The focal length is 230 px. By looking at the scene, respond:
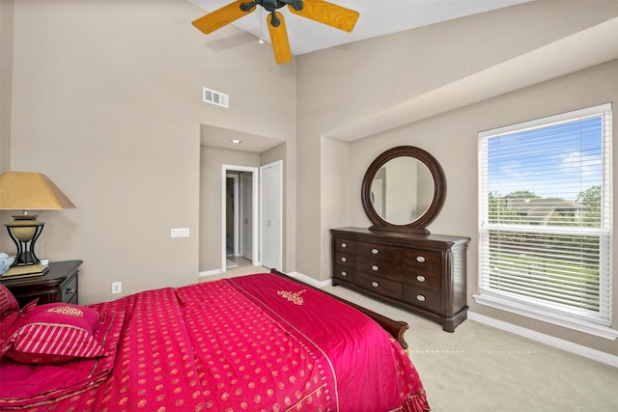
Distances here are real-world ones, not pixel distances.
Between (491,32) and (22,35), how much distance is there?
14.5 ft

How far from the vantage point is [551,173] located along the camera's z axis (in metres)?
2.21

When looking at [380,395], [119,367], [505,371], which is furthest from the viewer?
[505,371]

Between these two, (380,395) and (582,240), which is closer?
(380,395)

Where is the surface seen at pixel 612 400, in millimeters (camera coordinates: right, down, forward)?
(2039, 1309, 1562)

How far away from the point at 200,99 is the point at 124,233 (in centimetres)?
200

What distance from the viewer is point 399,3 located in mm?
2346

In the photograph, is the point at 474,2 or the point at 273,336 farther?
the point at 474,2

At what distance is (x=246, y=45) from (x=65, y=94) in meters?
2.42

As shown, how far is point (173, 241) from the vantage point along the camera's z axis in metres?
3.04

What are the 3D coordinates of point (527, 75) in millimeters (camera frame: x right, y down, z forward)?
(2013, -1200, 2141)

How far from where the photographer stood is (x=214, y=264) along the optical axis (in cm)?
441

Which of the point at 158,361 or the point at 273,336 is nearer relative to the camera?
the point at 158,361

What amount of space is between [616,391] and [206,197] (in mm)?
5109

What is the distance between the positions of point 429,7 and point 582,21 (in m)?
1.17

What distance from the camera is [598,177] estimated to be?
6.48ft

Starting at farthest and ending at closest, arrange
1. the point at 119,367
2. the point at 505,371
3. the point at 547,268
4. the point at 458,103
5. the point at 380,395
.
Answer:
the point at 458,103 → the point at 547,268 → the point at 505,371 → the point at 380,395 → the point at 119,367

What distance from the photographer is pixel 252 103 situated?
3.74m

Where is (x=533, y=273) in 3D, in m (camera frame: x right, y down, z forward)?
(2.24, 0.67, 2.32)

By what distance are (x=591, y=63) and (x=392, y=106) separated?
160 cm

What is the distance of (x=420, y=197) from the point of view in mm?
3160

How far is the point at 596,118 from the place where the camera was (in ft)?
6.51

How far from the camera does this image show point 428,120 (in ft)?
10.1
